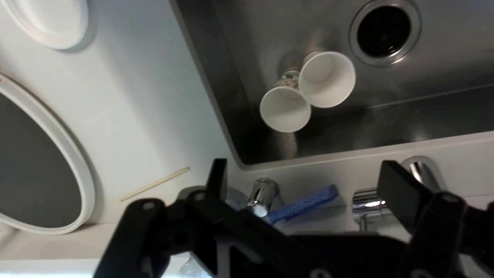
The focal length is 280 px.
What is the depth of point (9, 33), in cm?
48.0
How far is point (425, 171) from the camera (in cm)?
39.8
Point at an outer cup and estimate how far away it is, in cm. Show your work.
Pixel: (285, 106)
Edges: (260, 113), (303, 97)
Apparent size = sqrt((303 - 260)^2 + (113 - 97)^2) = 46 px
Real size ≈ 8.0 cm
Depth = focal length * real size / apparent size = 280 * 8.0 / 46 = 48.7 cm
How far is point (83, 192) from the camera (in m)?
0.609
